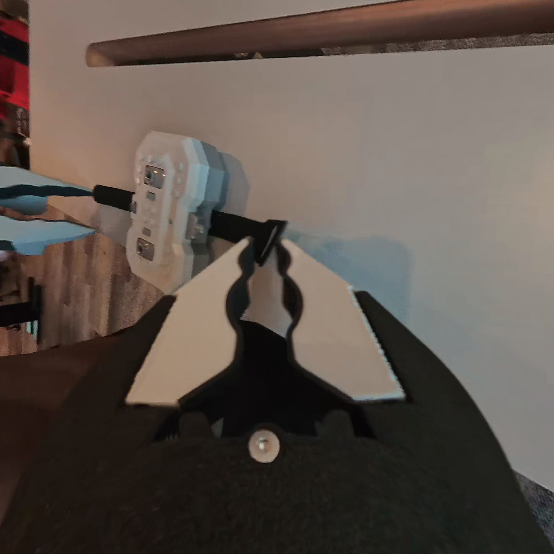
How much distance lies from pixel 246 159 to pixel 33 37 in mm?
384

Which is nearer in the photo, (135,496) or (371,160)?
(135,496)

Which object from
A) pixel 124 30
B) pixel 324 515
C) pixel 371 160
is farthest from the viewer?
pixel 124 30

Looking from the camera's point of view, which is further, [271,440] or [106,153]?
[106,153]

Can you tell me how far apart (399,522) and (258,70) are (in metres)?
0.20

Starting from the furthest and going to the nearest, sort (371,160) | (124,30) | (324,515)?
(124,30) > (371,160) > (324,515)

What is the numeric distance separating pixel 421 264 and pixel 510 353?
4.9cm

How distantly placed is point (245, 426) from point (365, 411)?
5.78 inches

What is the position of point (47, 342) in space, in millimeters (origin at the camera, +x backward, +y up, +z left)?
(-2416, -581, 2060)

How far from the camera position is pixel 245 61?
167mm

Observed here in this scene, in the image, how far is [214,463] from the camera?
5.0 cm

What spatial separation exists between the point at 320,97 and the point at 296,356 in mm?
139

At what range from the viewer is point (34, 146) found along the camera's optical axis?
0.35m

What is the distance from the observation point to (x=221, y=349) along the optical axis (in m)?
0.08

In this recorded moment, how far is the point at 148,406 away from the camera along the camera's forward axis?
0.203 ft

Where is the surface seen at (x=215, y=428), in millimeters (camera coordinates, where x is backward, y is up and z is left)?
(-183, -98, 41)

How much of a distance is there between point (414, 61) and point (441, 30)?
18 millimetres

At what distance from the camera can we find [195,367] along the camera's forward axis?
7.1 centimetres

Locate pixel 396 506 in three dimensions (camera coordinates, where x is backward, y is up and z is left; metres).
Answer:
(-0.046, -0.037, -0.019)

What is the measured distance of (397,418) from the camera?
0.06m

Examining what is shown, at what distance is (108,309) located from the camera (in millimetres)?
1781

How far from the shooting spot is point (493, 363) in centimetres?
12.3
